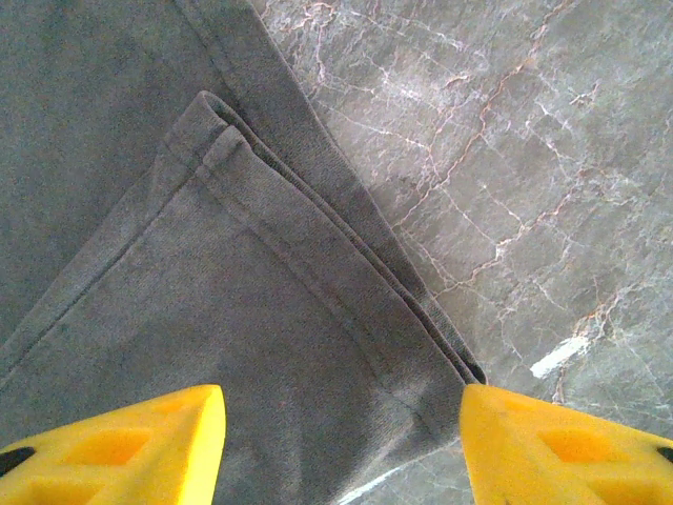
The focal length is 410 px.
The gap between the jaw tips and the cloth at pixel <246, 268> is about 7.9 cm.
